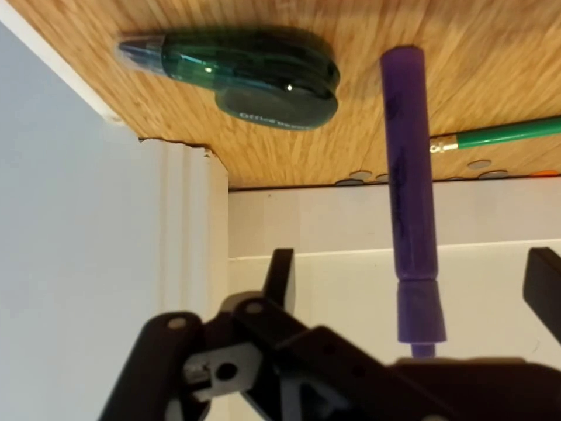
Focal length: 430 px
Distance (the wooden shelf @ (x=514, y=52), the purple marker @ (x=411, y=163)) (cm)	7.0
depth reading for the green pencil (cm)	24.7
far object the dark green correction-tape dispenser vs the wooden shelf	wooden shelf
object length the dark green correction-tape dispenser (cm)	7.8
